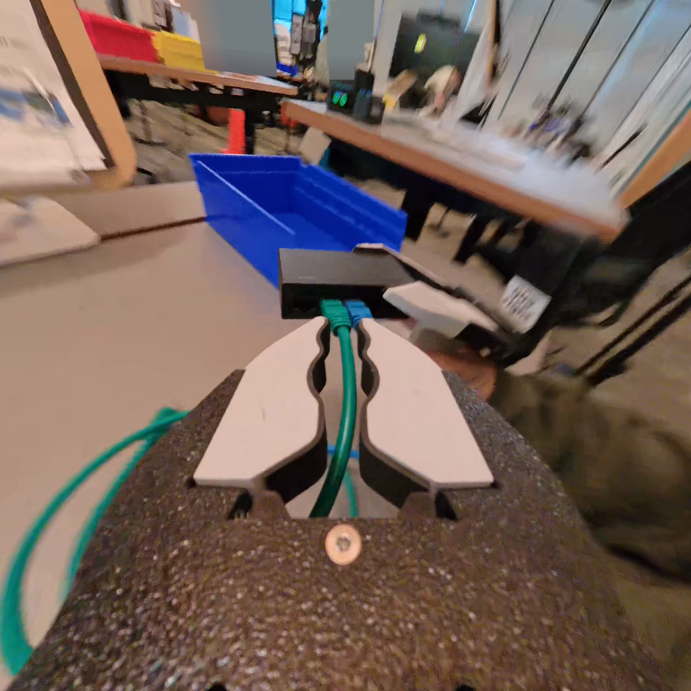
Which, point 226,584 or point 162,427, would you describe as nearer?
point 226,584

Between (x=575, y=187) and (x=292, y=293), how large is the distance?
2.752ft

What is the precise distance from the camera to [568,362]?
1.716 meters

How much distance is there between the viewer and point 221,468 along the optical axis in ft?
0.213

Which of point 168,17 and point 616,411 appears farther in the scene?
point 168,17

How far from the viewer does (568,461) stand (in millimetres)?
255

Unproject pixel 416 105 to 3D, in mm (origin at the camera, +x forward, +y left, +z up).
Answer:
(4376, -1073, 3626)

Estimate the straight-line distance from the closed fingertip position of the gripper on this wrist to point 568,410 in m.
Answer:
0.239

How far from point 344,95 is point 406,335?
66.0 centimetres

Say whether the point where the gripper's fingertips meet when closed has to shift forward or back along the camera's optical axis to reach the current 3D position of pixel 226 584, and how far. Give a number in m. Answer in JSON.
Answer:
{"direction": "back", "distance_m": 0.099}

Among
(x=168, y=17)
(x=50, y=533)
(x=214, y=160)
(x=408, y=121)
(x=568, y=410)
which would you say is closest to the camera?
(x=50, y=533)

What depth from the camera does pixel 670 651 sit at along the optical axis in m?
0.165

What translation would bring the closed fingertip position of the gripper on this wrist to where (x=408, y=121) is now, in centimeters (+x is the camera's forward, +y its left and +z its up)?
(80.8, -20.7, 72.6)

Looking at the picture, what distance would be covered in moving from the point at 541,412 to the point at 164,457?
28.6cm

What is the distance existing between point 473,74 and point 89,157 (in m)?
1.241

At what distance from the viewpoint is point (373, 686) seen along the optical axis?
36 mm

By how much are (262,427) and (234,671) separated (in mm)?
43

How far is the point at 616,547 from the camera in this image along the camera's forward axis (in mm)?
254

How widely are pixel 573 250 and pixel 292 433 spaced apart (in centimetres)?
23.9

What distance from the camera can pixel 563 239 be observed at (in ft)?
0.701

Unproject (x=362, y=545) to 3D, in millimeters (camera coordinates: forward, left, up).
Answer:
(49, -3, -34)

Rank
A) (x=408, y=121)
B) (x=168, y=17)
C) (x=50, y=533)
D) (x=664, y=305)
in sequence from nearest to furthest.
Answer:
1. (x=50, y=533)
2. (x=408, y=121)
3. (x=664, y=305)
4. (x=168, y=17)

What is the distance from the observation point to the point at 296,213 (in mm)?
617

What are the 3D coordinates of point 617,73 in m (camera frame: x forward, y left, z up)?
(4.826, -4.532, 4.532)

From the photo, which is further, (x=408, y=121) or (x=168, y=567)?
(x=408, y=121)

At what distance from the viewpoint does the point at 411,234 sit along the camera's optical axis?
2.499 ft

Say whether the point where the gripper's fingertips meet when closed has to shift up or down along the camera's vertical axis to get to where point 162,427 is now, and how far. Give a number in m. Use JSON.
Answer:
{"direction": "down", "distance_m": 0.078}
